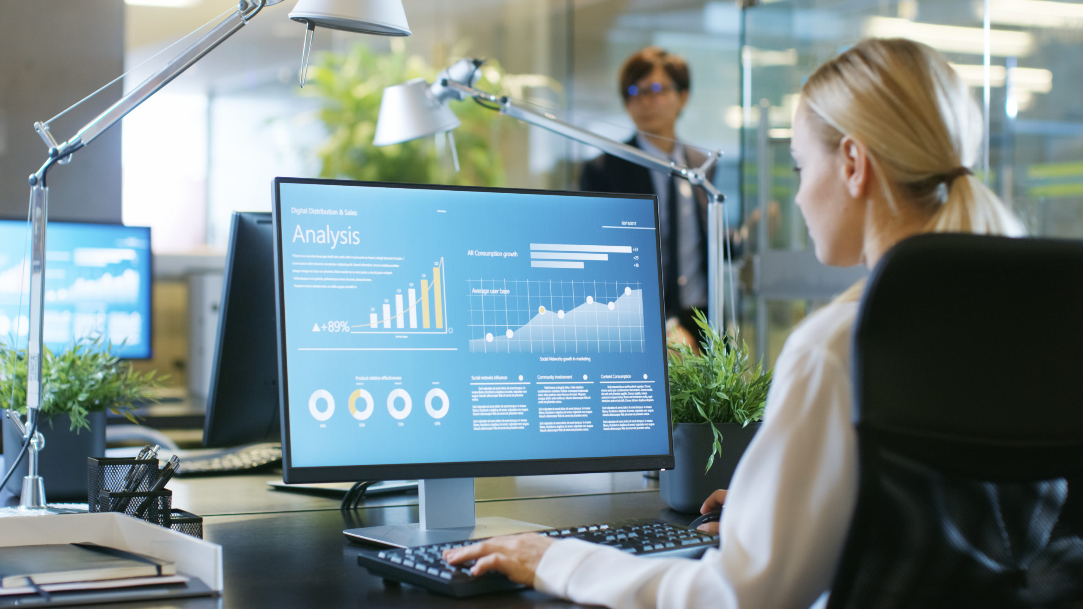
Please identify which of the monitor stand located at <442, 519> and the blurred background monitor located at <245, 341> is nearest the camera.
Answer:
the monitor stand
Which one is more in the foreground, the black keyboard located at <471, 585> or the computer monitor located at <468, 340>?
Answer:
the black keyboard
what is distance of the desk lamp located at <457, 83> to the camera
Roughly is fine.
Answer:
8 ft
